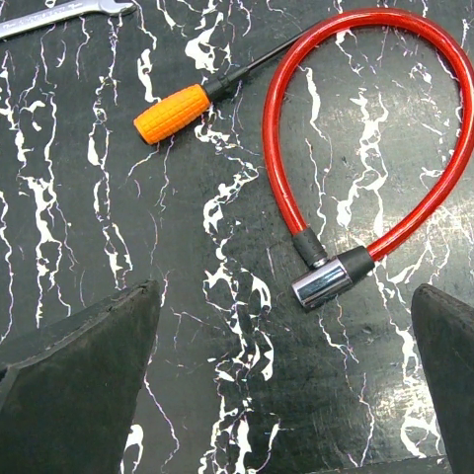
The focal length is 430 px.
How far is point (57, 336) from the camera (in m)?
0.09
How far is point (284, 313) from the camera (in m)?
0.33
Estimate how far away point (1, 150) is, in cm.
38.4
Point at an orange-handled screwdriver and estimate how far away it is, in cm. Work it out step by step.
Position in the image: (183, 106)
Edge pixels: (140, 132), (284, 49)
Size in the image = sqrt((284 - 140)^2 + (132 - 49)^2) = 166 px
True size: about 14.1 cm
Distance from the camera = focal length * true size / size in the image = 430 * 14.1 / 166 = 36.5 cm
